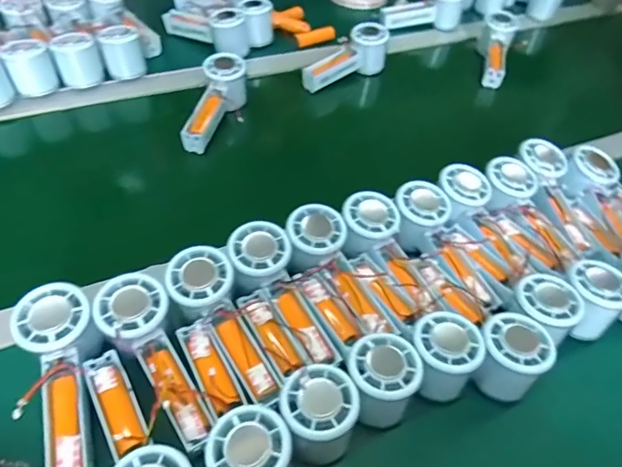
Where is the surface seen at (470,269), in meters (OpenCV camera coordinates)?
(0.159, 0.036, 0.471)

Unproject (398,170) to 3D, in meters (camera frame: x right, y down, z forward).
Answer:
(0.191, -0.139, 1.035)

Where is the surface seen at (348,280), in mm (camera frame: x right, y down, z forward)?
(35, 45, 449)

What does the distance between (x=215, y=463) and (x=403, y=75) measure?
2.665 feet

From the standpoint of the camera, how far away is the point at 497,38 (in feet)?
2.547

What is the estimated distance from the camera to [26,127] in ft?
2.205

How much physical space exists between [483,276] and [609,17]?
87.0 cm

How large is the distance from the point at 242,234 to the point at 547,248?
31.7cm

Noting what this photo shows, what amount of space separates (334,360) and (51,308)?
0.232 m

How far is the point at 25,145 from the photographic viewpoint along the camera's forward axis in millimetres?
688

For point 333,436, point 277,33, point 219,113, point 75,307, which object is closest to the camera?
point 333,436

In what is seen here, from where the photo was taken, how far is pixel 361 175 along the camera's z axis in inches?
40.96

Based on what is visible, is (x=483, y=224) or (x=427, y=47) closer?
(x=483, y=224)

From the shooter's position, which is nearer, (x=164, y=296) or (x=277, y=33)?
(x=164, y=296)

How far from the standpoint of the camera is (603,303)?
42.3 cm

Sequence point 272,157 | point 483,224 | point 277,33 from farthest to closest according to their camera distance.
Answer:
point 272,157 → point 277,33 → point 483,224

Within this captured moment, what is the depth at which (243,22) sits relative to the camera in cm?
72.1

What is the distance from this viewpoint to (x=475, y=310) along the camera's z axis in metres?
0.428

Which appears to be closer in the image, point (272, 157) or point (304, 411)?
point (304, 411)

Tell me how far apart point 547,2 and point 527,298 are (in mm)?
717

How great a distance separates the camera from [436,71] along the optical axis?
2.978ft

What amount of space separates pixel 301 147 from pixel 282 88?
0.132 meters

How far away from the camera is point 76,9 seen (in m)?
0.723
